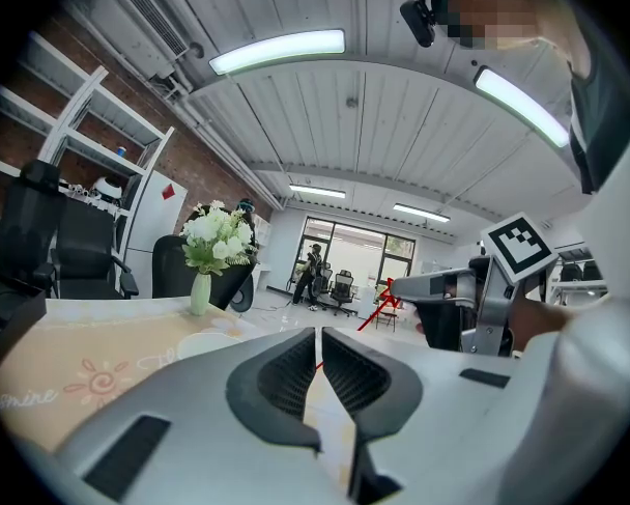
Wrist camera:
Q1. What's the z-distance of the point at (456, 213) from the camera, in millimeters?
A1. 2671 millimeters

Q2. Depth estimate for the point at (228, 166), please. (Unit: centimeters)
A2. 270.3 centimeters

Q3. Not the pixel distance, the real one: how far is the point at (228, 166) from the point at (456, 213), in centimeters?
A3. 491.6 centimeters

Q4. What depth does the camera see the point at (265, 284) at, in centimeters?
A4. 428.1 centimeters

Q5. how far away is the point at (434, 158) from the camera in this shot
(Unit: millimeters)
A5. 1705 millimeters

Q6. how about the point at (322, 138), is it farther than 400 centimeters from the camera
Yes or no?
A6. no

